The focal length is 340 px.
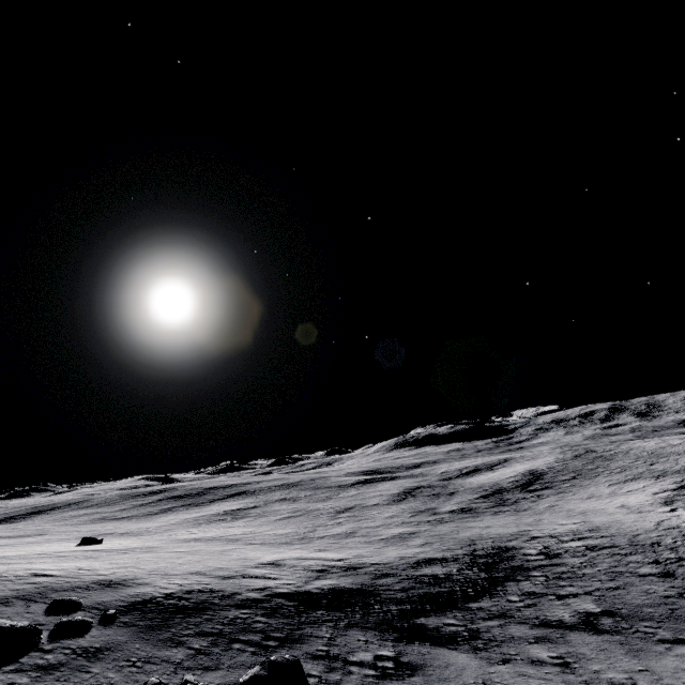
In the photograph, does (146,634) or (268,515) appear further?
(268,515)

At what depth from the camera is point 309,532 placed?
1367 inches

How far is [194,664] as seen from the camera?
1082cm

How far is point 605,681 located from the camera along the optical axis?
11.5m

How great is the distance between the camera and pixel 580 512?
33.3 m

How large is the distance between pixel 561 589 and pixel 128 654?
2028cm

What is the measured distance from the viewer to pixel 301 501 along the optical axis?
199 feet

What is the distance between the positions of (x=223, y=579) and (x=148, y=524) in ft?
147

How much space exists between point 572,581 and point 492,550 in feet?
20.9

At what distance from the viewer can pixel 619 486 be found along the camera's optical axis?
4112 cm

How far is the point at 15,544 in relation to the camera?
36.4 m

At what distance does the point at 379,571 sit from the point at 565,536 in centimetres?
1588

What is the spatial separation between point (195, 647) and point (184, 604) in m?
3.71

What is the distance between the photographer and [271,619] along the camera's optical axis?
14398mm

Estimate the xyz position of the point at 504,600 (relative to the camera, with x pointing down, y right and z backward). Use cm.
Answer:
(1309, 821, -1734)

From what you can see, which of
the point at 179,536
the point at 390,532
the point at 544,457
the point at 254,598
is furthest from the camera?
the point at 544,457

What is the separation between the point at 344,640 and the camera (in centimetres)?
1319

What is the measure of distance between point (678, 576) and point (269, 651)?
72.5 ft

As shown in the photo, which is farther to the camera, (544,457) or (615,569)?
(544,457)

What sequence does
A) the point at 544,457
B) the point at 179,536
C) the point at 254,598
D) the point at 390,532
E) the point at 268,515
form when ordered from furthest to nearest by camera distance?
the point at 544,457 → the point at 268,515 → the point at 179,536 → the point at 390,532 → the point at 254,598

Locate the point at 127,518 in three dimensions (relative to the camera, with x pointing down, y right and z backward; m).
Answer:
(32.18, -39.22, -62.59)

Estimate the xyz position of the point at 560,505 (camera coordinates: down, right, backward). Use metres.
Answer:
(17.66, 23.57, -37.06)
